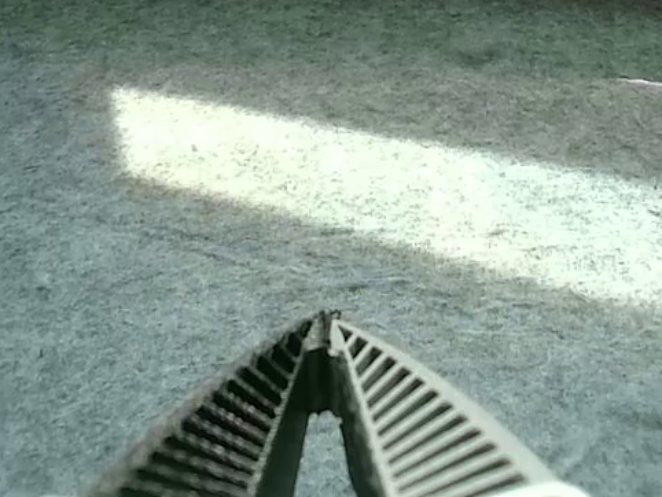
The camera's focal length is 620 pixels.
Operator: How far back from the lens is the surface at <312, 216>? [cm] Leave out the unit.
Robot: 24.8
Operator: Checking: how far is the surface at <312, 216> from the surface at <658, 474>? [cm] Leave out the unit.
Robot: 14.8
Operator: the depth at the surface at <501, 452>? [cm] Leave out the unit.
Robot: 8.6
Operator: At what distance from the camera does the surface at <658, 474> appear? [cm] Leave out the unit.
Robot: 18.2
